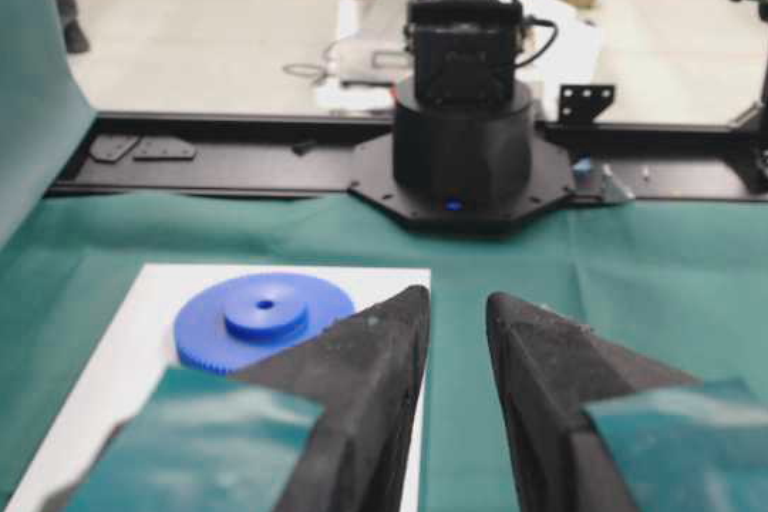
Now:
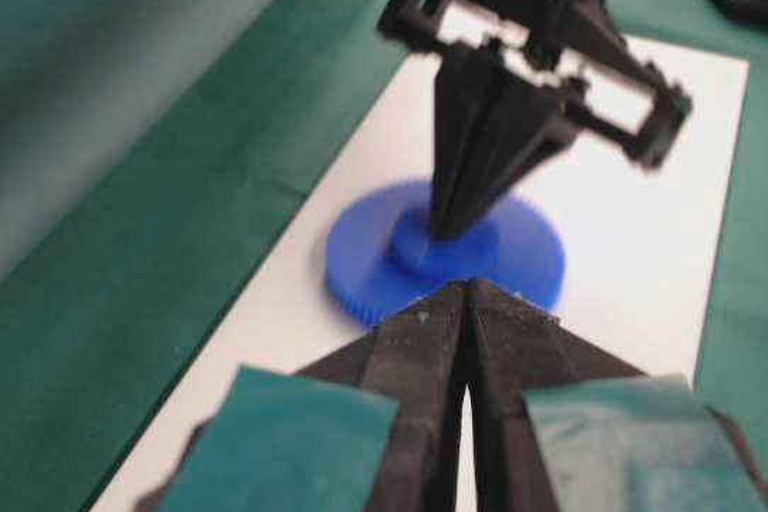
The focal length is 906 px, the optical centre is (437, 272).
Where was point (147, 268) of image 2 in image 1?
out of view
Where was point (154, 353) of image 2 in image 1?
out of view
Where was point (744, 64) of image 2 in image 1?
[427, 272]
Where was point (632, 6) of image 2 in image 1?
[321, 238]
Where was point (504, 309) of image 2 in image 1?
on the gripper
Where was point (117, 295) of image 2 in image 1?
out of view
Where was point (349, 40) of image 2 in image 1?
[47, 323]
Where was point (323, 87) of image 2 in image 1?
[23, 376]
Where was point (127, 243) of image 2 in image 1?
out of view
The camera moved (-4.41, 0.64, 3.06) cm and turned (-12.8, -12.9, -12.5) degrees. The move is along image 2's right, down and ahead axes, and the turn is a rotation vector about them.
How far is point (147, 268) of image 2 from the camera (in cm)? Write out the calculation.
Match in image 1: out of view, so can't triangulate
Depth by eye ≈ 40.0 cm
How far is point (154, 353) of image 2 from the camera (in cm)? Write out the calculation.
Match in image 1: out of view, so can't triangulate
Depth by eye ≈ 36.7 cm
